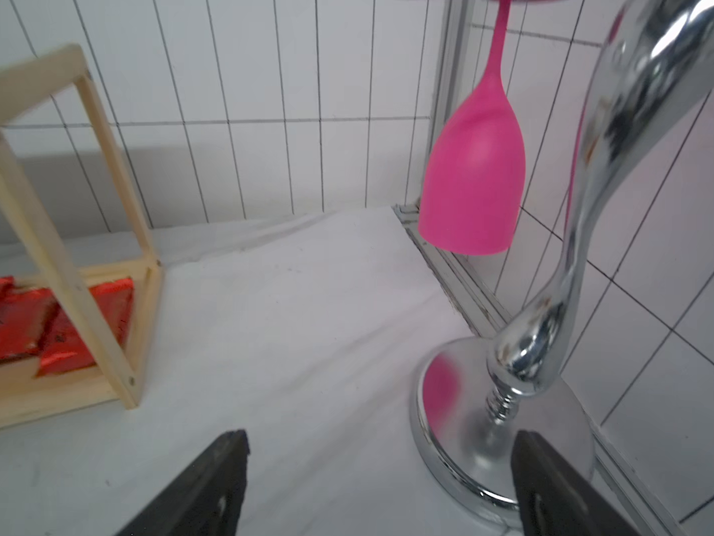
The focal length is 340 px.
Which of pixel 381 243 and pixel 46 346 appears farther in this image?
pixel 381 243

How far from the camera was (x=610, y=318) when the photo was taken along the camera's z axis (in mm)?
304

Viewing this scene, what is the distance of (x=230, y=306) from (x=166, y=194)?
243 mm

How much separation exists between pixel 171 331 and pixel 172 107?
291 millimetres

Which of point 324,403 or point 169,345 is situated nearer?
point 324,403

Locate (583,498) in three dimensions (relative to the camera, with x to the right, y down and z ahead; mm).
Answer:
(47, 44, 67)

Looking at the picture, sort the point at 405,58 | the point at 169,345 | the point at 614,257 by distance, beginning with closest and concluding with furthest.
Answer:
1. the point at 614,257
2. the point at 169,345
3. the point at 405,58

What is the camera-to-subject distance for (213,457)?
8.5 cm

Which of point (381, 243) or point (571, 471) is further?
point (381, 243)

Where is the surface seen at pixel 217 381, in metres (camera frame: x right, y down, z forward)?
(-0.126, 0.097, 0.320)

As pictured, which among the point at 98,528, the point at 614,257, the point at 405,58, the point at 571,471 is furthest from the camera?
the point at 405,58

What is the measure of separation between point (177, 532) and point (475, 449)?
0.849ft

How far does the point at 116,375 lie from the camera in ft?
0.914

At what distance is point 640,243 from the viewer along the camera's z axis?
0.273 m

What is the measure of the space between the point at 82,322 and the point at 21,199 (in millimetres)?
83

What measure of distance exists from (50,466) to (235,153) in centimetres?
38.9

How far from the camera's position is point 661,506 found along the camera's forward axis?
0.826 ft

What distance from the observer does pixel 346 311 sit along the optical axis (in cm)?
39.1

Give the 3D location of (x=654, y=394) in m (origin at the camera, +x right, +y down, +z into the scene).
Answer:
(0.254, 0.101, 0.270)

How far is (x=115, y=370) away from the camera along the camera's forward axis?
10.95 inches

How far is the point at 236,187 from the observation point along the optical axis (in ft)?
1.771

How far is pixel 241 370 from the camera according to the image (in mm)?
330

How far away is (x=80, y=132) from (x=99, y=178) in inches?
2.27
